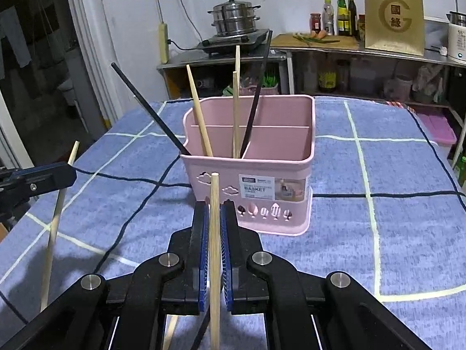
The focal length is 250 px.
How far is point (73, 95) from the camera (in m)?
2.30
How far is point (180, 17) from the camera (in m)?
1.52
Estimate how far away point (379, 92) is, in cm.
123.5
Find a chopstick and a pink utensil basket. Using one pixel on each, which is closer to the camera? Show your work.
Chopstick: pixel (205, 139), depth ≈ 30.3 cm
Pink utensil basket: pixel (266, 184), depth ≈ 25.7 cm
Depths: 25.7 < 30.3
Closer: pink utensil basket
